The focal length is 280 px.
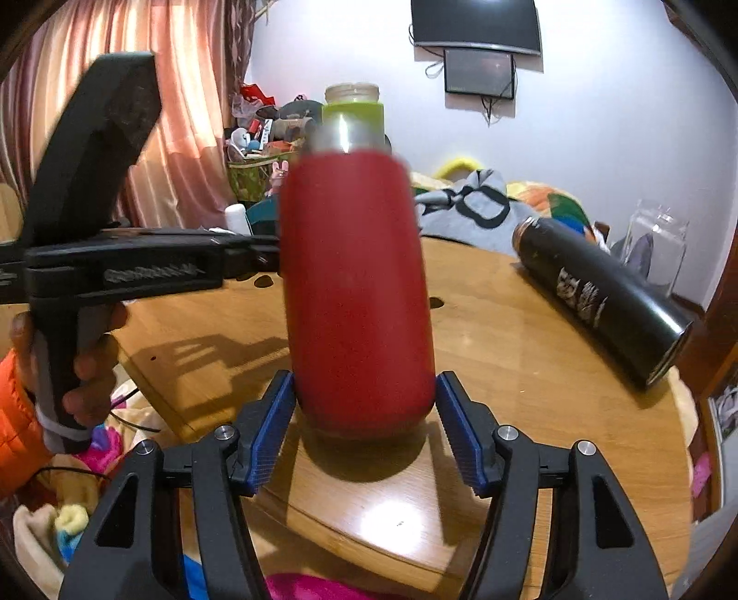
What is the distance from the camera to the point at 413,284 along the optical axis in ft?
0.342

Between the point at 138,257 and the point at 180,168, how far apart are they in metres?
1.868

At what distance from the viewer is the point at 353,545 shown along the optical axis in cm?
8.2

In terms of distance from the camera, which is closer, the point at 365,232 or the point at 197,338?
the point at 365,232

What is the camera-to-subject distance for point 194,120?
1.311 m

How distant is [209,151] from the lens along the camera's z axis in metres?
1.501

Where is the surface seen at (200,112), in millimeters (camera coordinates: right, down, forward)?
(-1070, -1281, 1329)

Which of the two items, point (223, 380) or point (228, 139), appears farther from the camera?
point (228, 139)

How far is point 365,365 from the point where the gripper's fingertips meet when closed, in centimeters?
3.8

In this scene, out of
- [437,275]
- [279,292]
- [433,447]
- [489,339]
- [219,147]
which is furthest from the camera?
[219,147]

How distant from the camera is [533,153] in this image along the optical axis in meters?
1.249

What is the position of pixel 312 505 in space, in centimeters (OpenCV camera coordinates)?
(-2.1, 8.2, 9.6)

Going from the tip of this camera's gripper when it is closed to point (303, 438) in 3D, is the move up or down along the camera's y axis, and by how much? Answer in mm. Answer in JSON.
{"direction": "down", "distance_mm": 27}

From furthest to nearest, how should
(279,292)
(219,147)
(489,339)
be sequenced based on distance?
1. (219,147)
2. (279,292)
3. (489,339)

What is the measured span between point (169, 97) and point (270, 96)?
856 mm

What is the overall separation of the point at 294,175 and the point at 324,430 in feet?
0.329

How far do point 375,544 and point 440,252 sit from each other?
0.936 ft

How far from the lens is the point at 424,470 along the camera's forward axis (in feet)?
0.360

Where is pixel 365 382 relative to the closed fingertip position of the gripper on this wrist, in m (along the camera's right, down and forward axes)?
(0.000, -0.011, -0.035)

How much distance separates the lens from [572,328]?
0.187 m

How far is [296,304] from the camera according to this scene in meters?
0.104

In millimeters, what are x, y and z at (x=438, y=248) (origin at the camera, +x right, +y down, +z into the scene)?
(89, -68, 320)

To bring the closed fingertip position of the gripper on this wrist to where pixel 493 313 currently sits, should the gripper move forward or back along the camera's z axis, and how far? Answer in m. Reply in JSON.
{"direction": "forward", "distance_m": 0.079}

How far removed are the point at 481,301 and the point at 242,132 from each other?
6.991 feet

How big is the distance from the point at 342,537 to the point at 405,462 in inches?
1.75

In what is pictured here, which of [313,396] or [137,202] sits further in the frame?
[137,202]

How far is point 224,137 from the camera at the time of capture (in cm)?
161.9
